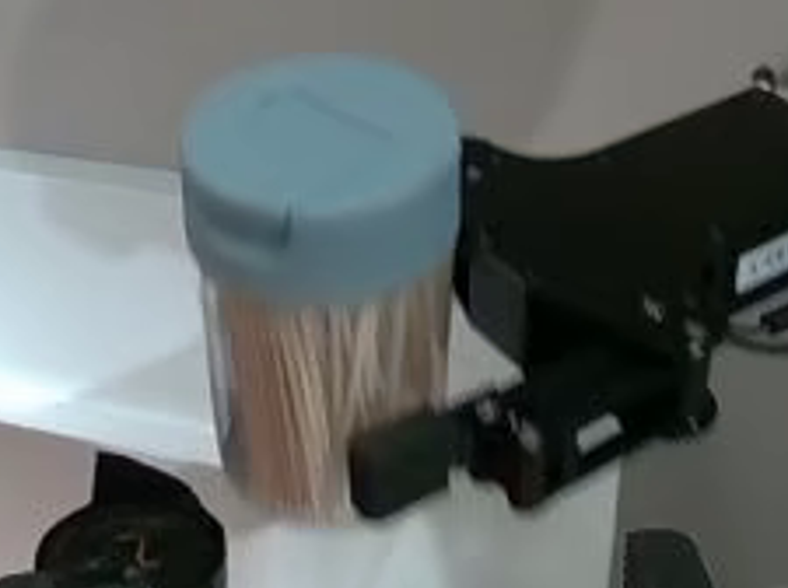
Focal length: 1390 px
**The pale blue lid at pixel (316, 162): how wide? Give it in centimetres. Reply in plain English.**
Measured across, the pale blue lid at pixel (316, 162) comes to 4.8 cm.

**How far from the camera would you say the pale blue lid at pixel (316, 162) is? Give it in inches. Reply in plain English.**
The pale blue lid at pixel (316, 162) lies at roughly 9.6 in from the camera.

